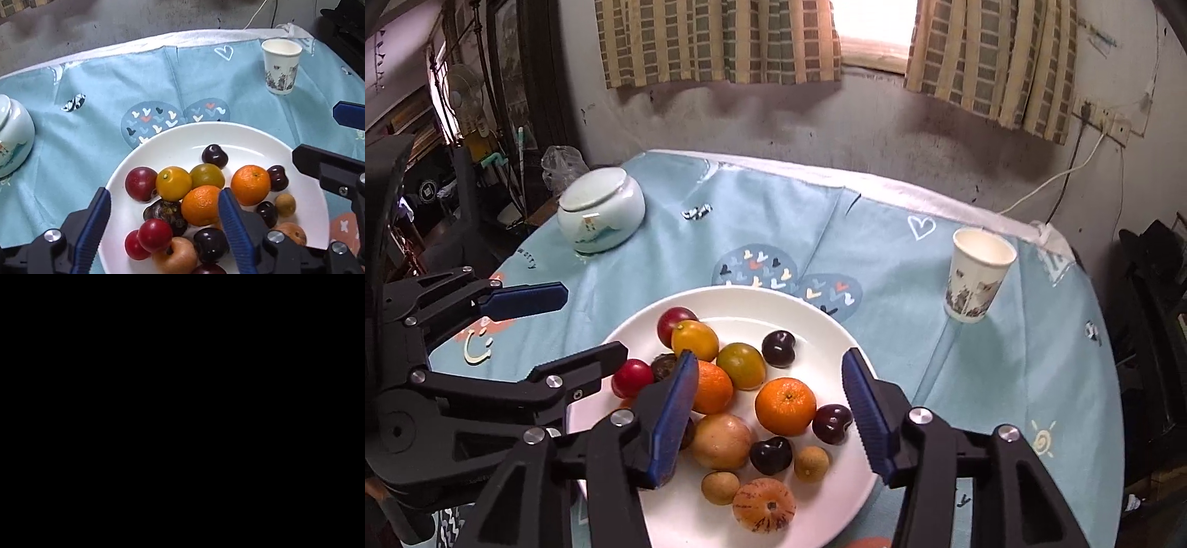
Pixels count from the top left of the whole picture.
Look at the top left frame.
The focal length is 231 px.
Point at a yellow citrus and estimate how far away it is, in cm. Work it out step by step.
Location: (173, 183)
Opposite edges: (155, 184), (191, 184)
Size in the image = 191 − 155 = 36 px
True size ≈ 3.6 cm
Depth = focal length × true size / size in the image = 231 × 3.6 / 36 = 23.1 cm
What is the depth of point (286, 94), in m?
0.364
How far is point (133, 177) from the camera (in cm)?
24.6
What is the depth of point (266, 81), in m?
0.380
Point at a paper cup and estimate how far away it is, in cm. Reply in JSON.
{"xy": [280, 66], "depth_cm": 32.9}
